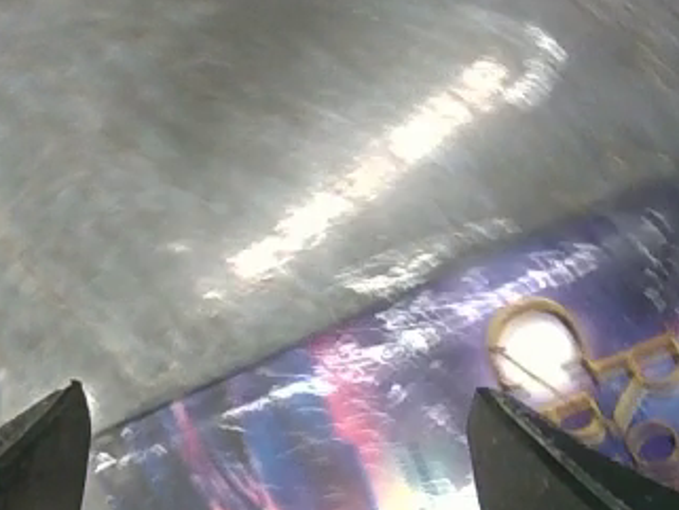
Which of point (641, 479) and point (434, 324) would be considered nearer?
point (641, 479)

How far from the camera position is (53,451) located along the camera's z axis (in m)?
0.122

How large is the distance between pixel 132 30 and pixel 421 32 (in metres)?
0.104

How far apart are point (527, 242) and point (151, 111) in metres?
0.135

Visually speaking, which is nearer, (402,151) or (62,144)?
(402,151)

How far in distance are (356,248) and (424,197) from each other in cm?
2.6

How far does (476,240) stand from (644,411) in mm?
66

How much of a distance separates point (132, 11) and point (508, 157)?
5.56 inches

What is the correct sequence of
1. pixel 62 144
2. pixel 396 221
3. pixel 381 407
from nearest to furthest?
pixel 381 407 → pixel 396 221 → pixel 62 144

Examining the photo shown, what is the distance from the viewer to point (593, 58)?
231 millimetres

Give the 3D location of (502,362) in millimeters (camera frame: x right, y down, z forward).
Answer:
(42, 28, 218)

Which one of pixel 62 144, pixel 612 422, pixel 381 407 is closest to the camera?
pixel 612 422

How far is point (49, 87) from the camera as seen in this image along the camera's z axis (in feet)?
0.986

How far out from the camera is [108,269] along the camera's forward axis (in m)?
0.289

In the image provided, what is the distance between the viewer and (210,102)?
0.275 metres

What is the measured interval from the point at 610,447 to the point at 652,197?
0.064 meters

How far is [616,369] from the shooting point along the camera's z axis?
208mm

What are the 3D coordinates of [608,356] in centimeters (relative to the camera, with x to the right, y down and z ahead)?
(6.7, 2.5, 20.9)

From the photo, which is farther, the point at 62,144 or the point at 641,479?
the point at 62,144

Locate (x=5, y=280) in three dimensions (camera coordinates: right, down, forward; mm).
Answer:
(-127, 10, 307)

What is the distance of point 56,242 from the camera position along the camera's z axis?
298 mm

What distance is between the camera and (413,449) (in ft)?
0.741

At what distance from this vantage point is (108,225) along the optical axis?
289 mm
